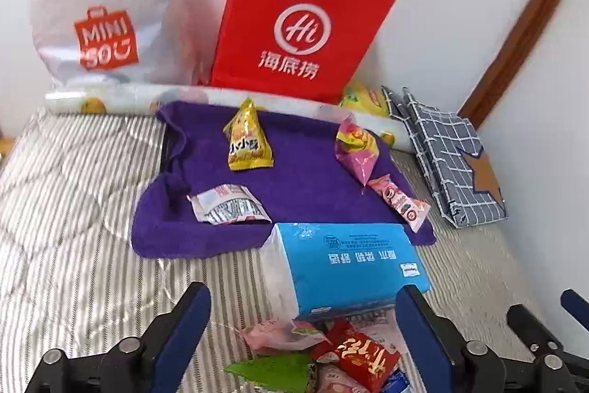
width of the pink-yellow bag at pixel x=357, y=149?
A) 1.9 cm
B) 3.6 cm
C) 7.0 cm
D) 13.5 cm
C)
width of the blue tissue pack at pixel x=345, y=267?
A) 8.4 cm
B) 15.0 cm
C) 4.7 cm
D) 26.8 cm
A)
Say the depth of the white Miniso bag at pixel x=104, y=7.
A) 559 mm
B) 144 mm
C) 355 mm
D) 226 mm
D)
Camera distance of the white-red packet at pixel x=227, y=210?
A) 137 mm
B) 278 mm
B)
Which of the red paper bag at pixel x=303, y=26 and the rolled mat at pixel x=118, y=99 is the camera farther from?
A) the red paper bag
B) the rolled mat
A)
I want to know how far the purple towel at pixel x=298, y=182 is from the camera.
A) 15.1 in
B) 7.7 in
A)
